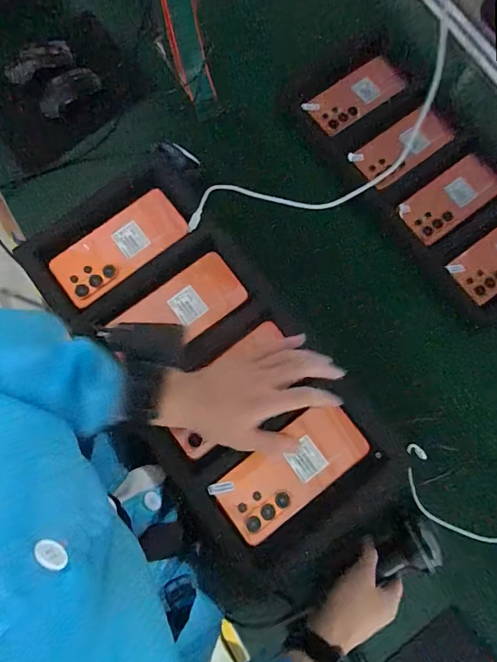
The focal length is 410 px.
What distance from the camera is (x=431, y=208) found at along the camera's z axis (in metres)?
0.62

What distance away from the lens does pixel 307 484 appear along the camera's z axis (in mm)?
461

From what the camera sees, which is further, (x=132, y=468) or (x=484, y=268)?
(x=484, y=268)

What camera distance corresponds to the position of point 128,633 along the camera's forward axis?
0.881 ft

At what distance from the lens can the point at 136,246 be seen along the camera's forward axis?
0.52 m

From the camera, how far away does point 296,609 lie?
1.610 feet

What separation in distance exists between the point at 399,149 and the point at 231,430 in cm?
50.4

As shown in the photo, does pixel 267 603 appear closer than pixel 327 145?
Yes

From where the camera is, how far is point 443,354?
0.57 metres

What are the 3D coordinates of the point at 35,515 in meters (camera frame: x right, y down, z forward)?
(-0.124, 0.107, 0.243)

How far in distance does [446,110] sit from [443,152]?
0.208 feet

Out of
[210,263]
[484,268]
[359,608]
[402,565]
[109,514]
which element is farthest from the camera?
[210,263]

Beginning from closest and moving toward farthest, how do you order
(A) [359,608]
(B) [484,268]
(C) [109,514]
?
(C) [109,514], (A) [359,608], (B) [484,268]

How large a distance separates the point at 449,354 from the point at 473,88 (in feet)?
1.39

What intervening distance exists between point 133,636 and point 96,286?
355 millimetres

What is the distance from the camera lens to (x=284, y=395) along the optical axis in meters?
0.40

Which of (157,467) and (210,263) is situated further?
(210,263)

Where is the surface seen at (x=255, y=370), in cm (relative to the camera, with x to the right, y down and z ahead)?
(0.6, 3.8, 40.8)

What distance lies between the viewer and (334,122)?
2.131 feet

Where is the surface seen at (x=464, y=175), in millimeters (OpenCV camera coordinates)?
(337, -243, 635)

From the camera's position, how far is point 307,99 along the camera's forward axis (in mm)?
650

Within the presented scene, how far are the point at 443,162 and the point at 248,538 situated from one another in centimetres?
60.8

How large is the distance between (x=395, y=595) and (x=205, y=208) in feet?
1.61
